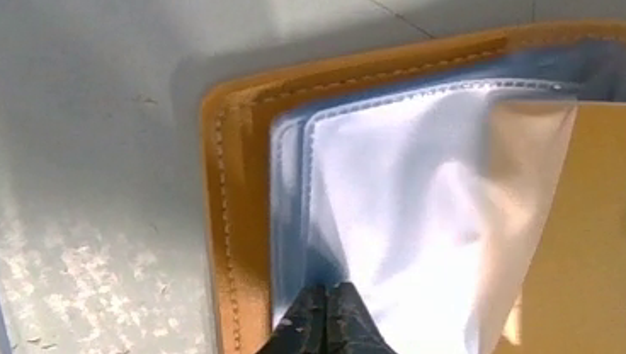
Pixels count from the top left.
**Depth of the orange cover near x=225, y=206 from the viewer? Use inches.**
5.1 in or so.

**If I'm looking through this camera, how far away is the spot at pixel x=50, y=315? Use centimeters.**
I'd say 13.0 cm.

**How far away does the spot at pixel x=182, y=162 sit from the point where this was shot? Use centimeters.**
Depth: 12.4 cm.

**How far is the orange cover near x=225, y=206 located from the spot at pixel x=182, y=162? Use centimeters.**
1.2 cm or so.

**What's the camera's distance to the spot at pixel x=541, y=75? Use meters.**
Depth: 0.140 m.

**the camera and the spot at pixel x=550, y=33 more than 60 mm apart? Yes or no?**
yes

